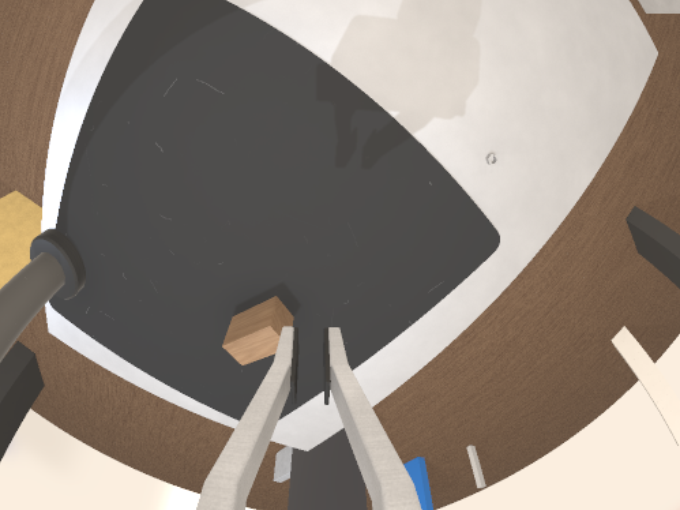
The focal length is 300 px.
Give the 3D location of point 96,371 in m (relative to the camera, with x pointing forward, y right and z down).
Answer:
(1.575, -1.800, 0.850)

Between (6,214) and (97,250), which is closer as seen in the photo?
(97,250)

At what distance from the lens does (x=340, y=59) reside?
193mm

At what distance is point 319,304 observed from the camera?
0.295 metres

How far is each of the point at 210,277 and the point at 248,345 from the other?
0.253ft

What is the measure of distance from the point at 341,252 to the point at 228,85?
0.172m

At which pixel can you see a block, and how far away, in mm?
(256,332), 252 mm

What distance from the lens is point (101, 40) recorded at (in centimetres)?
15.5

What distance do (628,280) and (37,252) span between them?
2.634 metres

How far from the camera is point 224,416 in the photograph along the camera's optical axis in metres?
0.402

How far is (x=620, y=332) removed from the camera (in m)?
1.619

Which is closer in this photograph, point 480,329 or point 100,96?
point 100,96

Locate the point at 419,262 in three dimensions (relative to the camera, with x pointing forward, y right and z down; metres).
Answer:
(0.277, 0.075, 0.007)

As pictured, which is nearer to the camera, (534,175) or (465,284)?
(534,175)

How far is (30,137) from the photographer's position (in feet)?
2.624

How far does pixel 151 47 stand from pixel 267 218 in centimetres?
18.4

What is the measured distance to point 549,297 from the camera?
1.394 metres

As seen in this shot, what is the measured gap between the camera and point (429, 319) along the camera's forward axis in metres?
0.316
